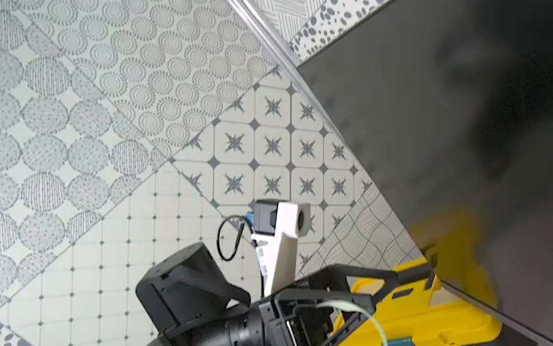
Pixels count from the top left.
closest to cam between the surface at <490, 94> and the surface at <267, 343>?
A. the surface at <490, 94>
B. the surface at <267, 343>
A. the surface at <490, 94>
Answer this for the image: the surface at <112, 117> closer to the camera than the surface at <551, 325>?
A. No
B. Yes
A. No
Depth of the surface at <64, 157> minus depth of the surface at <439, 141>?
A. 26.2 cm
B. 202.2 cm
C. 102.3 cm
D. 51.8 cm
D. 51.8 cm
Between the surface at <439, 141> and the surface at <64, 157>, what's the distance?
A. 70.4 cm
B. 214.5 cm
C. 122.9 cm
A. 70.4 cm
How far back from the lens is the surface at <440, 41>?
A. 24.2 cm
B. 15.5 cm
A. 24.2 cm
